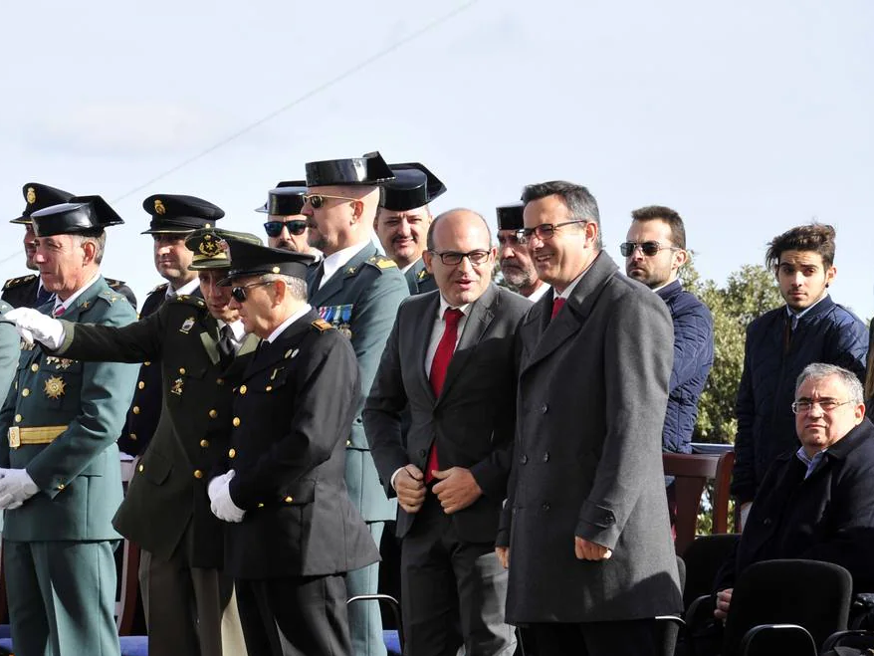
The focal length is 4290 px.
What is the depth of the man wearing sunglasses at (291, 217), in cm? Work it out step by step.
Edges: (280, 181), (292, 251)
Physical size ≈ 28.9 cm
Size in the image = √((292 - 280)² + (251 - 181)²) = 71 px
Distance from the camera = focal length × physical size / size in the image = 4290 × 28.9 / 71 = 1746.2 cm
